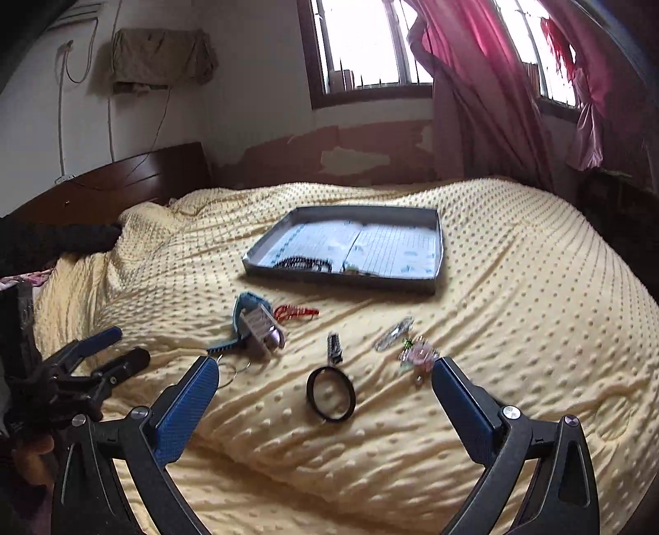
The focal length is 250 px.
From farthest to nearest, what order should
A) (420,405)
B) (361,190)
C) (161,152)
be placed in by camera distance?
1. (161,152)
2. (361,190)
3. (420,405)

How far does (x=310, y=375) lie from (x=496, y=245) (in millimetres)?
378

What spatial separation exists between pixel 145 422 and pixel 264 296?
1.120 ft

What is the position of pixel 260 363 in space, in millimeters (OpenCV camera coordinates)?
(-77, 90, 284)

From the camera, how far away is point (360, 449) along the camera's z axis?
186 mm

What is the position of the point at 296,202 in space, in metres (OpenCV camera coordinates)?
(-0.089, -0.255, 0.739)

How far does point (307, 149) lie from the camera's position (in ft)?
4.139

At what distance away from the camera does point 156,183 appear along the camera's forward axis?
45.75 inches

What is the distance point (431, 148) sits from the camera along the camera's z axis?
3.309 ft

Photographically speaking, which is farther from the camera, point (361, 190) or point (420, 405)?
point (361, 190)

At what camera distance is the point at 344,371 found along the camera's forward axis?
24.2 cm

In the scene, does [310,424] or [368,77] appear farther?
[368,77]

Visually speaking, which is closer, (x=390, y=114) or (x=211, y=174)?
(x=390, y=114)

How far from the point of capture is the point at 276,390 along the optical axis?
0.237 metres

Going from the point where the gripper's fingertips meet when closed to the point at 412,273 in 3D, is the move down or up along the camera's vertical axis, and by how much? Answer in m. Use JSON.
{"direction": "up", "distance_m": 0.059}

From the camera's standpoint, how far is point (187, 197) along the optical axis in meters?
1.018

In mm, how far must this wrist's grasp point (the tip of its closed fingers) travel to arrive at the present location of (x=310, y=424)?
121

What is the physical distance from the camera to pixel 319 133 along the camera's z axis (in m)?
1.184

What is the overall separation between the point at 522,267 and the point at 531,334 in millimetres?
139

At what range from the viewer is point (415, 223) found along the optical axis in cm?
51.0

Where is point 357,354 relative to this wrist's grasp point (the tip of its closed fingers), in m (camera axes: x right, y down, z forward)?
(0.032, 0.035, 0.128)

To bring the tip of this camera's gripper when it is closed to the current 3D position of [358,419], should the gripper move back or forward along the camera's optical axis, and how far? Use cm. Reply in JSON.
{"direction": "forward", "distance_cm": 7.9}

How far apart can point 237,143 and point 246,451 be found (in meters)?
1.674

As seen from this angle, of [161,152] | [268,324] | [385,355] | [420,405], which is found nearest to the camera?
[420,405]

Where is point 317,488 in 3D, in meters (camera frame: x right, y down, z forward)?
(-0.007, 0.182, 0.175)

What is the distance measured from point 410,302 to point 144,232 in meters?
0.888

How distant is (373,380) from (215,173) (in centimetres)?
180.5
